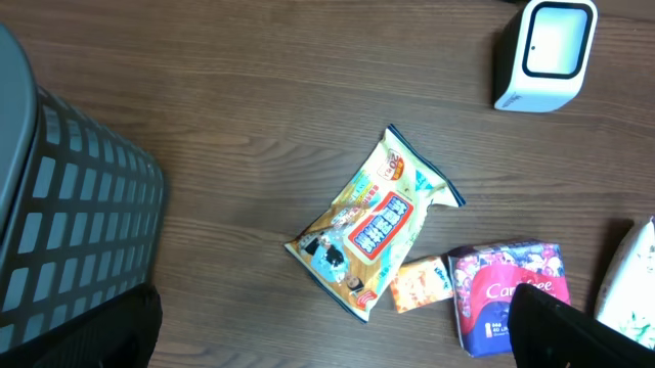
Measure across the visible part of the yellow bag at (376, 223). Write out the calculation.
Actual size: about 20.5 cm
Opposite edges: (322, 286), (430, 163)
Size in the image = sqrt((430 - 322)^2 + (286 - 163)^2) = 164 px
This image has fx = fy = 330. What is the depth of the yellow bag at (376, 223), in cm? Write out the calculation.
Distance = focal length * actual size / size in the image = 330 * 20.5 / 164 = 41.2 cm
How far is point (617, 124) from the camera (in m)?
0.467
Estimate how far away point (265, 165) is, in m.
0.456
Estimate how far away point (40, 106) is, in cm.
21.1
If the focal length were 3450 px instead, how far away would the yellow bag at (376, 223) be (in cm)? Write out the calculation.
Distance = focal length * actual size / size in the image = 3450 * 20.5 / 164 = 431.2 cm
